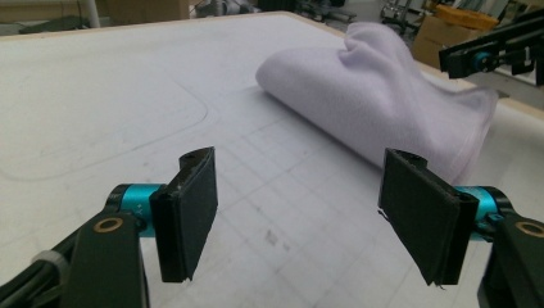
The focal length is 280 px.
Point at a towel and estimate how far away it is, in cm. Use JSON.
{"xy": [386, 96], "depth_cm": 20.7}
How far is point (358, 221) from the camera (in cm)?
17.5
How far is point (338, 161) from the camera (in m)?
0.218
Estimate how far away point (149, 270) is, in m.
0.130
